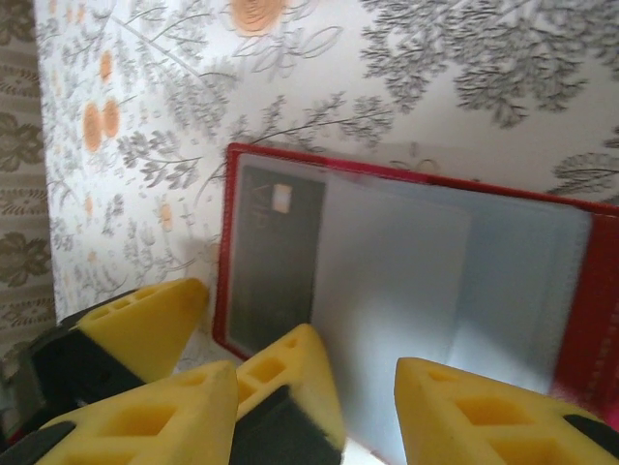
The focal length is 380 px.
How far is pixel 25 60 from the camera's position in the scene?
0.444m

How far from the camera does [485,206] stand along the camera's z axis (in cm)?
10.4

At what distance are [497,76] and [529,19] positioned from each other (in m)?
0.015

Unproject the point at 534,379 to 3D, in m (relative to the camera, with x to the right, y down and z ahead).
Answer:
(0.059, 0.039, 0.099)

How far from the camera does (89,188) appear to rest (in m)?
0.328

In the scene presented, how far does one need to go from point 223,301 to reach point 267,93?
4.23 inches

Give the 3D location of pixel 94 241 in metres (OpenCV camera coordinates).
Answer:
(-0.192, 0.008, 0.330)

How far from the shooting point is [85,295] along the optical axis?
36.0 cm

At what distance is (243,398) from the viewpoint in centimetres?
11.0

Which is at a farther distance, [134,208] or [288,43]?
[134,208]

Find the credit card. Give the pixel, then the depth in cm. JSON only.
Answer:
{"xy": [271, 262], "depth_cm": 16.7}

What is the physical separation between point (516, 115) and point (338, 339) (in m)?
0.093

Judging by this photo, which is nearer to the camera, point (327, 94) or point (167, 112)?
point (327, 94)

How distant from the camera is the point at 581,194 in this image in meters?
0.095

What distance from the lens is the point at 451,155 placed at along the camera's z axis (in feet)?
0.382

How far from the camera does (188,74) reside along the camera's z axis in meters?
0.209

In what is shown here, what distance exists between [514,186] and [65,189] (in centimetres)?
40.6

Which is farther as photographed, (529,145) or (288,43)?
(288,43)
